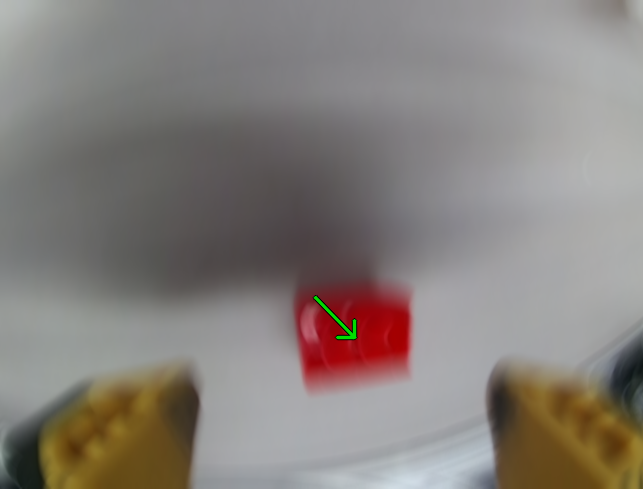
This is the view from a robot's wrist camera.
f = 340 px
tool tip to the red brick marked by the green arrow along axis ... 4 centimetres
